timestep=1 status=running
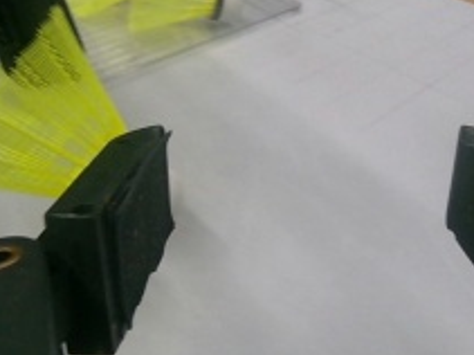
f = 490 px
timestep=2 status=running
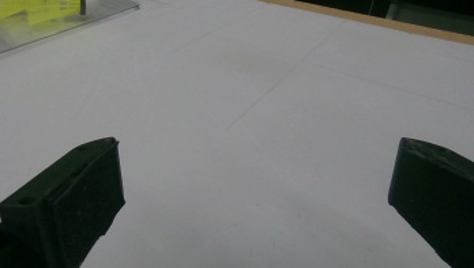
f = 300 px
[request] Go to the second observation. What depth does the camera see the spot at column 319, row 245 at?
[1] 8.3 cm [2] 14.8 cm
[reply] 2
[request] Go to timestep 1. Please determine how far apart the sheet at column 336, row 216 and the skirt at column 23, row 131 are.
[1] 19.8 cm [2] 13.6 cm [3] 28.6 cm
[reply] 2
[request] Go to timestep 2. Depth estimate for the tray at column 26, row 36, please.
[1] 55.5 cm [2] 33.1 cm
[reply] 2
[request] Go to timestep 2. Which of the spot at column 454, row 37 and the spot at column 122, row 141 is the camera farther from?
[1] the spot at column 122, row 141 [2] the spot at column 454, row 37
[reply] 2
